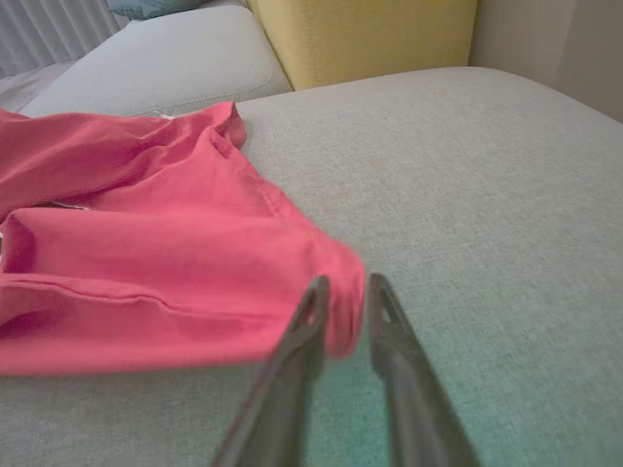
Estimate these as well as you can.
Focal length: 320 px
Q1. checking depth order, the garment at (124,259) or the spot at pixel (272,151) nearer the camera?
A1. the garment at (124,259)

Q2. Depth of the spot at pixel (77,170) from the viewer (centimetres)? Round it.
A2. about 23 centimetres

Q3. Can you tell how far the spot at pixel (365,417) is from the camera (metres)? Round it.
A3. about 0.13 metres

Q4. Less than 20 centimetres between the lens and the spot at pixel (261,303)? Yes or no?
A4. yes

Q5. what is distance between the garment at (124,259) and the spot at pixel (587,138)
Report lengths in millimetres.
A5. about 347 millimetres

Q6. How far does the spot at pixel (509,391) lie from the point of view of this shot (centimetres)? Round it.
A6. about 13 centimetres

